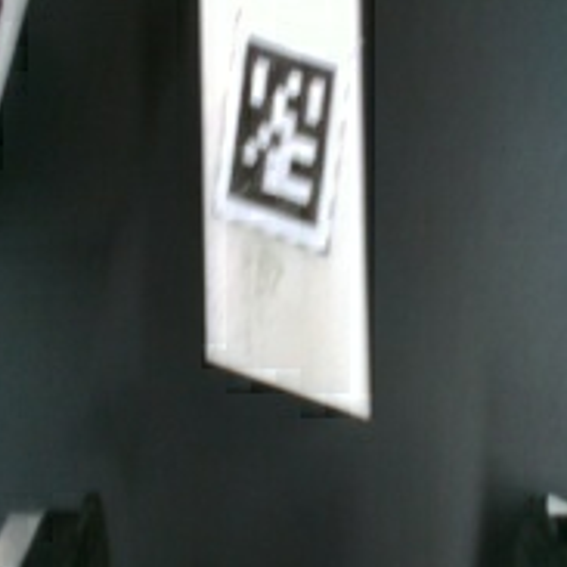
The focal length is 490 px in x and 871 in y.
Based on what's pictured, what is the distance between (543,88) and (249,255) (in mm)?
94

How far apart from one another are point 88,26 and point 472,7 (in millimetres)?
112

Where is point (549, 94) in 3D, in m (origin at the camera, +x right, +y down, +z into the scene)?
(0.076, -0.031, 0.142)

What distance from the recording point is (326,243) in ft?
0.342

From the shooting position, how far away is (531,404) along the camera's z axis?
13.6cm

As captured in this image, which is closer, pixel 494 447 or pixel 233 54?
pixel 233 54

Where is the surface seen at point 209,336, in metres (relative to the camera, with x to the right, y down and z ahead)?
(-0.016, 0.006, 0.105)

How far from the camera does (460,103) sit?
0.141 meters

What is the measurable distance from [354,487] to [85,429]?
0.247ft

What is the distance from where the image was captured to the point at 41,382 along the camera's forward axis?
0.137m

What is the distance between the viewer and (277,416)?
136 millimetres

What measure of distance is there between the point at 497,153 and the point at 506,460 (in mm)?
49

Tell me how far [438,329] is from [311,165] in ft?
0.177

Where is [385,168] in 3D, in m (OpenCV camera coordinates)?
(0.029, -0.018, 0.141)

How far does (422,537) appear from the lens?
134 millimetres

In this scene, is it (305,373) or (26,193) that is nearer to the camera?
(305,373)

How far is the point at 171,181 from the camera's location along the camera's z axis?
0.140 meters

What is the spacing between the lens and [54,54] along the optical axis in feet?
0.467

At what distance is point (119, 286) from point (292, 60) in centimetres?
6.4

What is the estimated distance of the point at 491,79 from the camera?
5.58 inches
